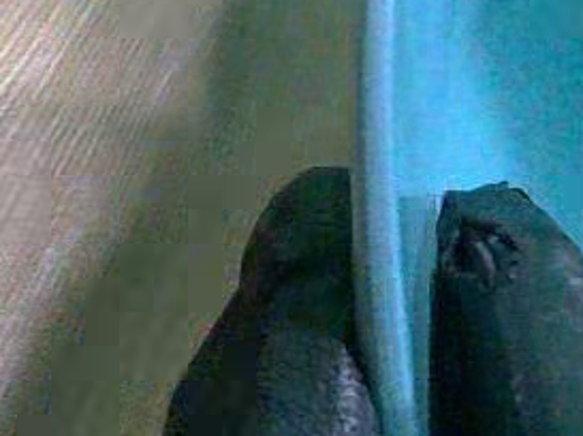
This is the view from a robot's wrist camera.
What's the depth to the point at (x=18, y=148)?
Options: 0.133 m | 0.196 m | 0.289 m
0.133 m

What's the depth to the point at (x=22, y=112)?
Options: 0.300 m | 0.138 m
0.138 m

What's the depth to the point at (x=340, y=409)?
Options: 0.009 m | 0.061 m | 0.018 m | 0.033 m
0.061 m

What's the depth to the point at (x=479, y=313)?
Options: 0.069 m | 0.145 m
0.069 m

